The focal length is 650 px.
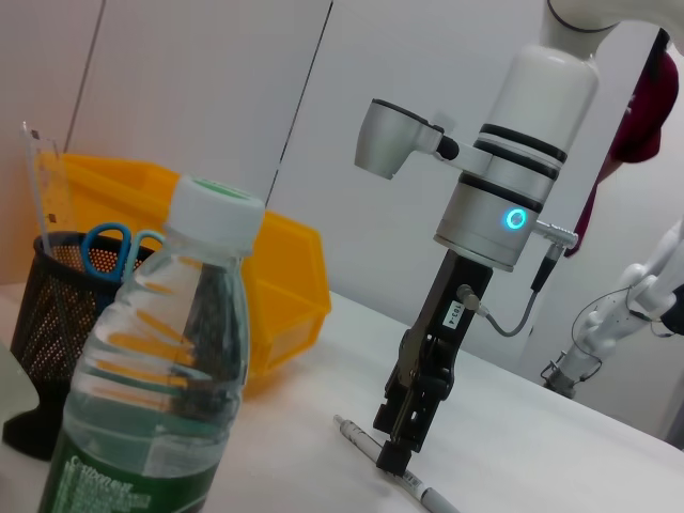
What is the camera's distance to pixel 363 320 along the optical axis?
801 millimetres

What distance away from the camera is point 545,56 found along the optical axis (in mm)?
412

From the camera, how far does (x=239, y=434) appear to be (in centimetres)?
43.6

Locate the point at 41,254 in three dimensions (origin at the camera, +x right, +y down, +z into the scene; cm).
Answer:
(-14.8, -0.2, 33.2)

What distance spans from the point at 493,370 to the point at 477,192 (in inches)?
16.53

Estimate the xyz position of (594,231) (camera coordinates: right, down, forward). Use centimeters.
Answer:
(94.2, -10.2, 237.8)

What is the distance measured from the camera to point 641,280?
2090mm

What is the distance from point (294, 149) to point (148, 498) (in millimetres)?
739

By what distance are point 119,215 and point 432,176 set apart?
0.493 m

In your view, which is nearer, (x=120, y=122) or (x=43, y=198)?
(x=43, y=198)

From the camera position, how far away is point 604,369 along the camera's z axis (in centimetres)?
231.6

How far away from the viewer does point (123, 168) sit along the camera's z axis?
562mm

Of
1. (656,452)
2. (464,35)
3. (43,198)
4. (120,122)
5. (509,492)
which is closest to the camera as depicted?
(43,198)

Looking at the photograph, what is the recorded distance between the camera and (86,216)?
0.488 meters

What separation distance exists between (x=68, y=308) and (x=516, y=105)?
291 millimetres

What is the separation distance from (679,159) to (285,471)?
228.4 cm

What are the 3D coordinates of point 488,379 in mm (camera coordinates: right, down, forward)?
(175, 137, 742)

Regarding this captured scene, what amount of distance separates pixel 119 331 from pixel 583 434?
58.5 centimetres

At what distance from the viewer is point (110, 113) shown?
22.70 inches

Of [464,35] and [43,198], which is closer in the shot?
[43,198]

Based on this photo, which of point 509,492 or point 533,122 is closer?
point 533,122

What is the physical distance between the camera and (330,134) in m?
0.902

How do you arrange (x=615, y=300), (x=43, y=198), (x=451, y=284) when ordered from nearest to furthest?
(x=43, y=198) → (x=451, y=284) → (x=615, y=300)
